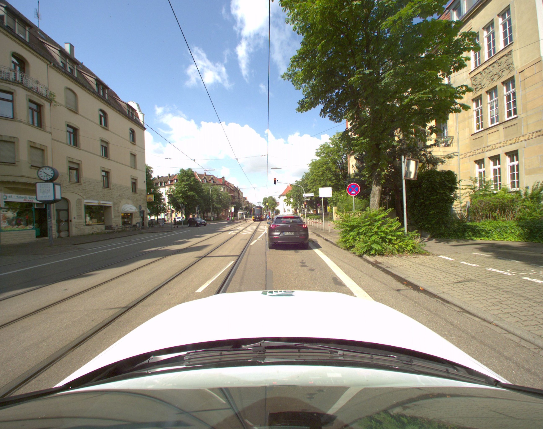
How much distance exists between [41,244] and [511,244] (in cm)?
2563

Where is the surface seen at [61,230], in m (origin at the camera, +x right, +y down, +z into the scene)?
(-19.23, 1.54, 18.32)

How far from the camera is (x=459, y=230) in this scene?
30.3ft

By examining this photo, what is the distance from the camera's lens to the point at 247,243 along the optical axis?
11.0 m

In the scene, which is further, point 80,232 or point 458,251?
point 80,232

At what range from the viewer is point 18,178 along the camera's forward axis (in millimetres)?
14201

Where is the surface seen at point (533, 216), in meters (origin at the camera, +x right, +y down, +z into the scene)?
(13.19, 0.17, 10.37)

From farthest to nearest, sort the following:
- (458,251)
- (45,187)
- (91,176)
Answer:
(91,176), (45,187), (458,251)

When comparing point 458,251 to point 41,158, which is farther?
point 41,158

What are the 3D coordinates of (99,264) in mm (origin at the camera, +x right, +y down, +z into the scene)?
(-6237, 1799, 7208)

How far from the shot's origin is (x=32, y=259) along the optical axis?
392 inches

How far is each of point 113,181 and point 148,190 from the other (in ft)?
41.2

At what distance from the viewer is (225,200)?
73832 millimetres

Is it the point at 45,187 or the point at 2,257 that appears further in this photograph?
the point at 45,187

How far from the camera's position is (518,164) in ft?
36.2

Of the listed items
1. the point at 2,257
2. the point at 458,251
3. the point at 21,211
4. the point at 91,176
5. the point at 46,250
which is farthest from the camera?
the point at 91,176

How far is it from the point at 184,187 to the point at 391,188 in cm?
4456

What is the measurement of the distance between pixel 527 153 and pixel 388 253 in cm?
1107

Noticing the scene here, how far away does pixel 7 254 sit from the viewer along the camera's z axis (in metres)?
10.7

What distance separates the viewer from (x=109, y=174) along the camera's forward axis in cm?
2393

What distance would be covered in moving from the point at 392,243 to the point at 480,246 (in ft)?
10.0

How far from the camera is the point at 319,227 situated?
2002 cm

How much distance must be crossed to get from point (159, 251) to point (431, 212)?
499 inches
